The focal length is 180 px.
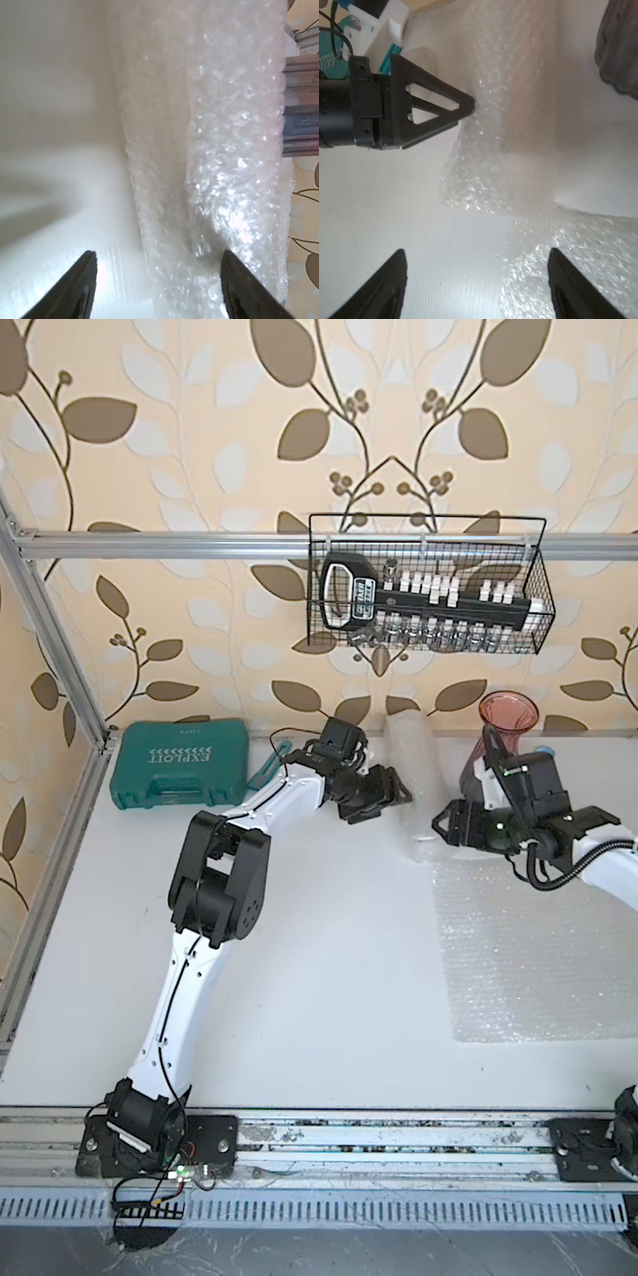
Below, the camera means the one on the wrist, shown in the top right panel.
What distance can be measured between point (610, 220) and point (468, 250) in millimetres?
160

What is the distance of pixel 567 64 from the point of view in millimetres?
222

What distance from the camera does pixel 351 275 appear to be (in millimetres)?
323

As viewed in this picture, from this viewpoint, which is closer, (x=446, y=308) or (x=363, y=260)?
(x=446, y=308)

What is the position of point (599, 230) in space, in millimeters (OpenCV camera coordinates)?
(117, 64, 183)

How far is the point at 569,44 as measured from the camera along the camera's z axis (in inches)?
8.88

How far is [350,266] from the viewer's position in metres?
0.329

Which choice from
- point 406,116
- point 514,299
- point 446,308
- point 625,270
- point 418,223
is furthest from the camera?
point 418,223

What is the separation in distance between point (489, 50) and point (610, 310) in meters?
0.187

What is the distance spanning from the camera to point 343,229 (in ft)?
1.165

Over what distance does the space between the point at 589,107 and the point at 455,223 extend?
21.0 centimetres

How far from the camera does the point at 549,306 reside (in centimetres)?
19.1

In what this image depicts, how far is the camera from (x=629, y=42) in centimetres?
14.4

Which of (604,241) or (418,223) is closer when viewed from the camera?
(604,241)

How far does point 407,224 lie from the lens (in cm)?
28.7

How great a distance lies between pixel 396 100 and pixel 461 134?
0.066 meters

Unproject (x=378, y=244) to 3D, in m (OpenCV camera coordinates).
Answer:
(-0.168, 0.134, 0.307)

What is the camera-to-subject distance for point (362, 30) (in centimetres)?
17.0

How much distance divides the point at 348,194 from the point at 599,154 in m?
0.433

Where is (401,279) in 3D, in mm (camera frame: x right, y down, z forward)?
(-38, 54, 89)

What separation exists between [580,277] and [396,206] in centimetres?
28.9

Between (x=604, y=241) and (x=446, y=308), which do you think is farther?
(x=446, y=308)

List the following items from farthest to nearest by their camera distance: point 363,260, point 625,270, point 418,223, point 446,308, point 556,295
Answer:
point 363,260, point 418,223, point 446,308, point 625,270, point 556,295
